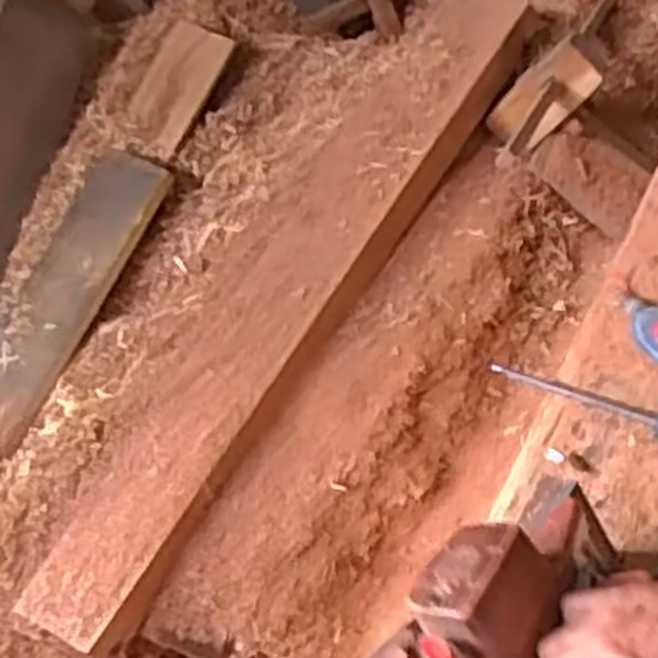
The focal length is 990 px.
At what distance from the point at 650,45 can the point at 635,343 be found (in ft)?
1.579

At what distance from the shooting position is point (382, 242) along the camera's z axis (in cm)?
100.1

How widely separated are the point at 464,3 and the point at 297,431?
504mm

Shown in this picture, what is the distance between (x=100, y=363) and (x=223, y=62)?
372 millimetres

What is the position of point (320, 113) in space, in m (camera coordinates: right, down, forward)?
(-0.003, -0.227, 1.116)

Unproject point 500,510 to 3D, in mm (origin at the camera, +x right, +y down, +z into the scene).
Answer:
(127, 135, 718)

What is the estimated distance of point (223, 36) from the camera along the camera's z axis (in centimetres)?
120.2

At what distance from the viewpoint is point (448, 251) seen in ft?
3.262

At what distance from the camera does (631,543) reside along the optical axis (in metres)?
0.680

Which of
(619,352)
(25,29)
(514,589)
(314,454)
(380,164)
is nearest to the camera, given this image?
(514,589)

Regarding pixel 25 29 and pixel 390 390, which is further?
pixel 25 29

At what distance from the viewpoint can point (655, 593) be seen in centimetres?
51.6

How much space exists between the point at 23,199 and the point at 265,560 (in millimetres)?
499

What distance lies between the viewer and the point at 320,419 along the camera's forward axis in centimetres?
92.1

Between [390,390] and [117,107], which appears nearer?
[390,390]

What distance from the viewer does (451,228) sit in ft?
3.307

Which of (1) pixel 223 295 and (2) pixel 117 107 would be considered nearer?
(1) pixel 223 295

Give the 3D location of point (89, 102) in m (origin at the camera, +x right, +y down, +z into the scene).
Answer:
(-0.249, -0.237, 1.177)

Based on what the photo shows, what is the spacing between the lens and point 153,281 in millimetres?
1088

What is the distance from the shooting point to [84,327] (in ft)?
3.532

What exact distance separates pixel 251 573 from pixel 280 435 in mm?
128

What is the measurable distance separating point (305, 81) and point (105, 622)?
631 mm

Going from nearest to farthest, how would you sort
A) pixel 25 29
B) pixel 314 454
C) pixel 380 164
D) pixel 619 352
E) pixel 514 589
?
pixel 514 589, pixel 619 352, pixel 314 454, pixel 380 164, pixel 25 29
